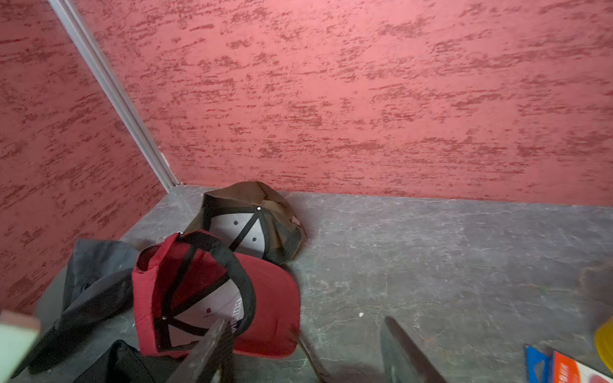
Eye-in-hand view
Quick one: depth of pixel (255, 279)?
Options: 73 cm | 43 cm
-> 43 cm
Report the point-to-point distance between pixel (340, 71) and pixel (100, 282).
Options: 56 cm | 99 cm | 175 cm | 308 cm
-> 56 cm
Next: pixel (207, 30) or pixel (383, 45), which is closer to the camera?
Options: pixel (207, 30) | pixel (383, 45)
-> pixel (383, 45)
